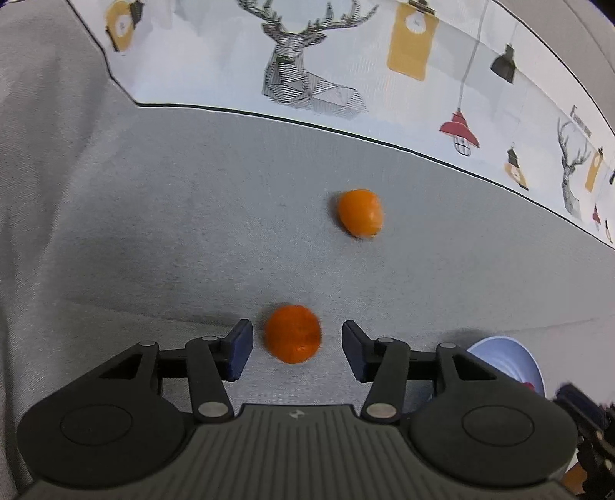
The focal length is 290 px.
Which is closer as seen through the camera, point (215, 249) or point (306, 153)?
point (215, 249)

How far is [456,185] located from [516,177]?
18.2 cm

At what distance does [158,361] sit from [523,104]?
57.1 cm

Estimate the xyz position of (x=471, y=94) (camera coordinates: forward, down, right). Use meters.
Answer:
(0.319, -0.243, 0.256)

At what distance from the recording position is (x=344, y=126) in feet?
0.941

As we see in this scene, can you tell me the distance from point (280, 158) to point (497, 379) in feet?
0.774

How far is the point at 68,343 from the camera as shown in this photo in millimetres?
144

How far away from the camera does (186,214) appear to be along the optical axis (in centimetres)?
20.5

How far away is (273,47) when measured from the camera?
0.903 ft

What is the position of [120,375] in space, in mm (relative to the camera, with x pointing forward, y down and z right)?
(72, 37, -57)

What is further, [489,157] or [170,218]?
[489,157]

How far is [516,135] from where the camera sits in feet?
1.159

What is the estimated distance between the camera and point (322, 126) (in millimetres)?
278

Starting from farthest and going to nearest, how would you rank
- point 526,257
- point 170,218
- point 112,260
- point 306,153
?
point 526,257 → point 306,153 → point 170,218 → point 112,260

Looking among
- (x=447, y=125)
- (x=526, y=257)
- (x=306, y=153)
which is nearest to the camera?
(x=306, y=153)

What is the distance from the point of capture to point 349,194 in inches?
8.85

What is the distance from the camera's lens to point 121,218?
188 millimetres

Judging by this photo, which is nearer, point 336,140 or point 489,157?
point 336,140

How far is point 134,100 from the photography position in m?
0.224

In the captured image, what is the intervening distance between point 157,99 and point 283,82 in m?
0.141

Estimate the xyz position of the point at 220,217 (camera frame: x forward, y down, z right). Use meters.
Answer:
(0.211, -0.030, -0.060)

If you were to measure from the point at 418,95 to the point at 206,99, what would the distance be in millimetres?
267

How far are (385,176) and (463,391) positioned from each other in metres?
0.247
